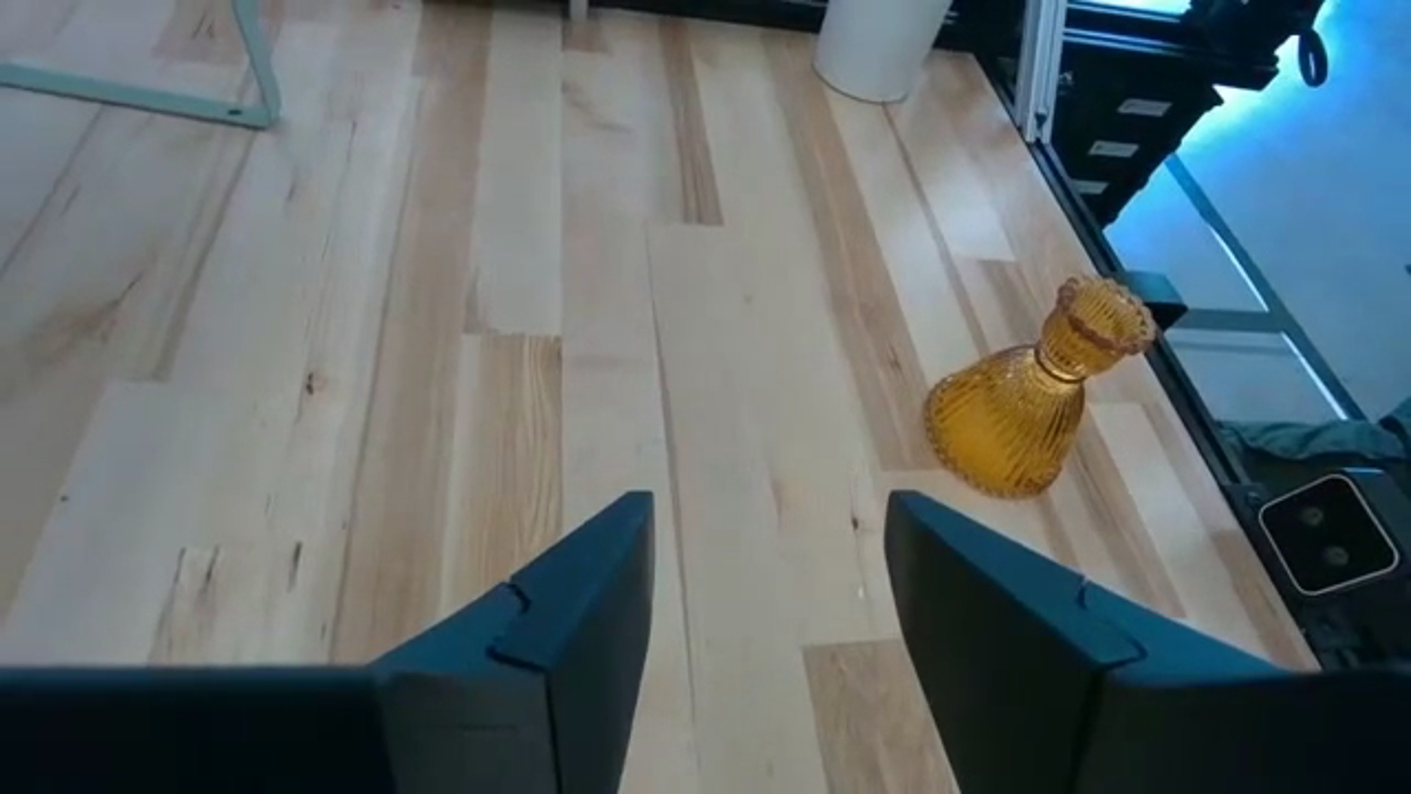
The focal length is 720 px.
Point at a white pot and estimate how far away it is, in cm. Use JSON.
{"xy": [878, 31], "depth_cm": 47.3}
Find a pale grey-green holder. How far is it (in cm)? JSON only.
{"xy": [47, 80], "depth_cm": 37.5}
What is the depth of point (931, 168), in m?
0.48
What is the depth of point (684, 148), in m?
0.44
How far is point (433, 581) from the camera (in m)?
0.27
